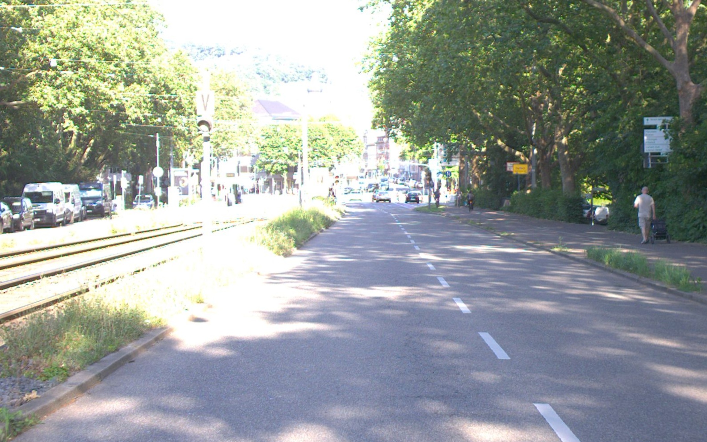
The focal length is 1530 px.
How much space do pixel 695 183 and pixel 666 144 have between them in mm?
5250

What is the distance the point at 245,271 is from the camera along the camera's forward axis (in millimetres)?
26268

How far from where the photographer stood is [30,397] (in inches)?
450

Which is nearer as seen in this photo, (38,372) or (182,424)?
(182,424)

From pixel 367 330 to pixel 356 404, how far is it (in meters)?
6.47

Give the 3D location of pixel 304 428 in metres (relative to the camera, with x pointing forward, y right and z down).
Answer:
(10.35, -0.33, 1.39)

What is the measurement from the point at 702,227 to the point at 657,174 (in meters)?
8.72

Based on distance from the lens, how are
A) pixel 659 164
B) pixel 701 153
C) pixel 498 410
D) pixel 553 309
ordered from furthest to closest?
pixel 659 164, pixel 701 153, pixel 553 309, pixel 498 410

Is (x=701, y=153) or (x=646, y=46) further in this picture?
(x=646, y=46)

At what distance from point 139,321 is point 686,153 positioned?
32.3 m

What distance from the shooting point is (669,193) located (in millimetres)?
50331

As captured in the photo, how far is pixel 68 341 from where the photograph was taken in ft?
44.5

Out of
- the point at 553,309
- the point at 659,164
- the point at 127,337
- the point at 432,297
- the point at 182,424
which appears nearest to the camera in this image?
the point at 182,424

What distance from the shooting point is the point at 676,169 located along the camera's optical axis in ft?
171

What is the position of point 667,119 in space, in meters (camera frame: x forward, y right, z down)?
(50.80, 10.45, -3.34)

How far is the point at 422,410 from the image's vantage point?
11248 mm

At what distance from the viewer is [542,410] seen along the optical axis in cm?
1132

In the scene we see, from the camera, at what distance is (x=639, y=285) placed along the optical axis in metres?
28.3

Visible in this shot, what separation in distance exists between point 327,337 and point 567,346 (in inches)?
106

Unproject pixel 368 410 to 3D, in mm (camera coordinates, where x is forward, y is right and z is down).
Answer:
(11181, 112, 1377)

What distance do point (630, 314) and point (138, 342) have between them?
8300mm

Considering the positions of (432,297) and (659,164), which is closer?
(432,297)

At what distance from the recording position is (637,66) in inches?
2322
